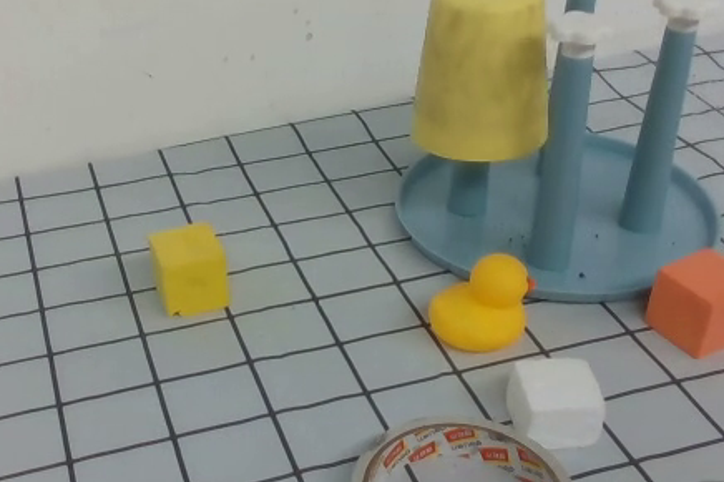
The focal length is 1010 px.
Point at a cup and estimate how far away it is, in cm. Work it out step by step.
Location: (482, 62)
Opposite edges: (420, 66), (545, 66)
Size in the image = 545 - 420 = 125 px
Actual size ≈ 6.7 cm
Distance = focal length · actual size / size in the image = 1010 · 6.7 / 125 = 54.1 cm
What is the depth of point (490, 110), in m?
0.55
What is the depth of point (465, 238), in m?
0.60
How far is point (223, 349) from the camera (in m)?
0.52
